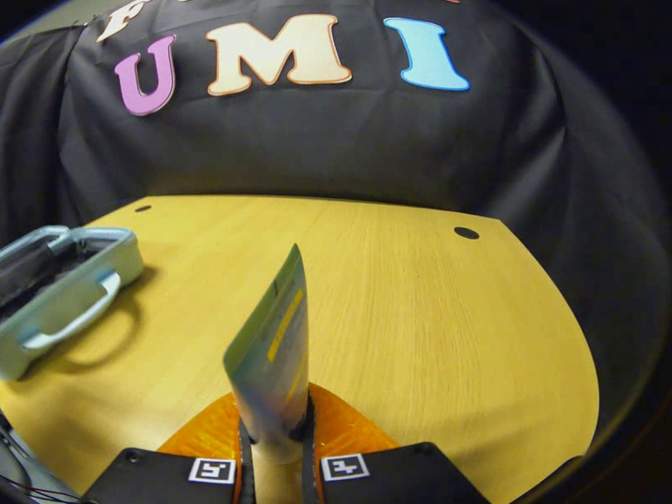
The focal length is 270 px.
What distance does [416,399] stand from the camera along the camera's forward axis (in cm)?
20.4

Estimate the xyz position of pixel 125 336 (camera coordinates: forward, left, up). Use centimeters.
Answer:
(23.1, 25.0, -11.6)

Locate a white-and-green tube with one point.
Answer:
[275, 356]

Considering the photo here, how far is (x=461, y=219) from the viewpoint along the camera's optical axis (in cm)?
63.5

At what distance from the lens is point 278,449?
8.7 centimetres

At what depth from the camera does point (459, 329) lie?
0.290m

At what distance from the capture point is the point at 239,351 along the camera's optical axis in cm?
6.5

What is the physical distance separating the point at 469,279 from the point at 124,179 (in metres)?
1.080

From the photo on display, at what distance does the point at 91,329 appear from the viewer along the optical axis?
225 mm

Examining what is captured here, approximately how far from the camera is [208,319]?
281mm

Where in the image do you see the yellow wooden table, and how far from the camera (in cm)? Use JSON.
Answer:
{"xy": [408, 315], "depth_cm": 31.2}

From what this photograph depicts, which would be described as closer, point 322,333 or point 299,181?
point 322,333

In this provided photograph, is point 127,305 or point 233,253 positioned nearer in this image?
point 127,305

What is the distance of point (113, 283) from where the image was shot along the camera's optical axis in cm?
25.4

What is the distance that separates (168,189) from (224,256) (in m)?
0.536

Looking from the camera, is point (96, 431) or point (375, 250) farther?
point (375, 250)

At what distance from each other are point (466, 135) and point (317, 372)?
0.706 meters

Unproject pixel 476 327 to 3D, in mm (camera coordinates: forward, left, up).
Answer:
(293, -184, -101)

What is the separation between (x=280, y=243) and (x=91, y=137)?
96.2 cm

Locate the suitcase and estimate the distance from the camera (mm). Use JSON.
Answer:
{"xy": [51, 298], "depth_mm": 166}
